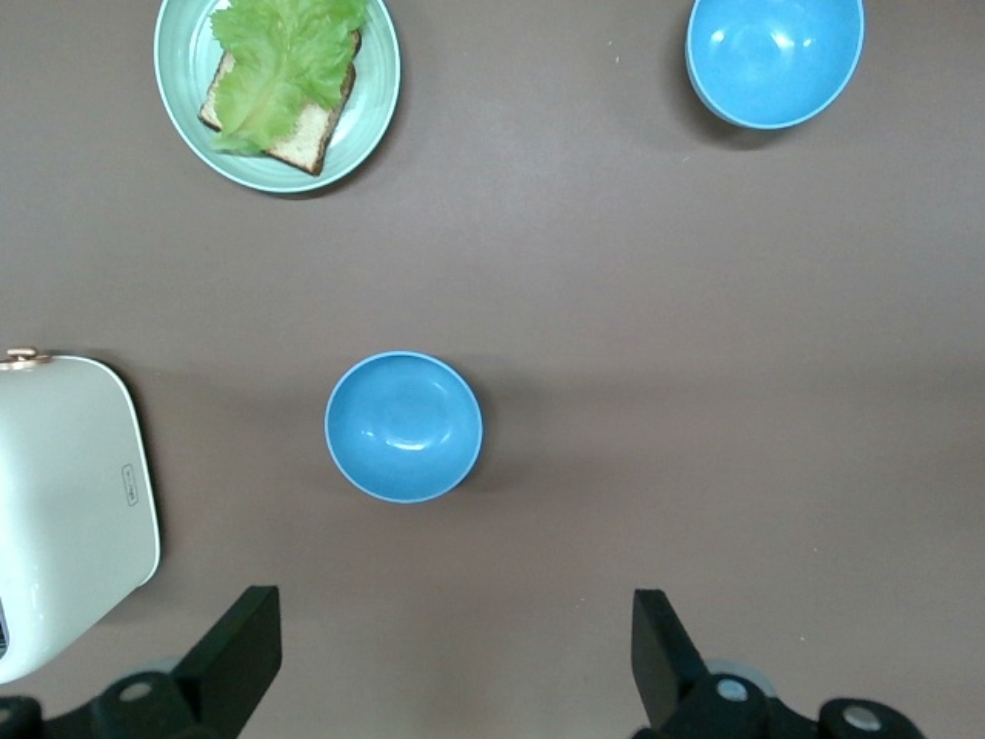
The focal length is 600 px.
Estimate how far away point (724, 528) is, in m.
0.58
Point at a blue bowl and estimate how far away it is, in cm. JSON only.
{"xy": [404, 427], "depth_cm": 56.1}
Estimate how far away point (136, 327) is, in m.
0.54
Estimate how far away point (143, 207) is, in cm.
52.2
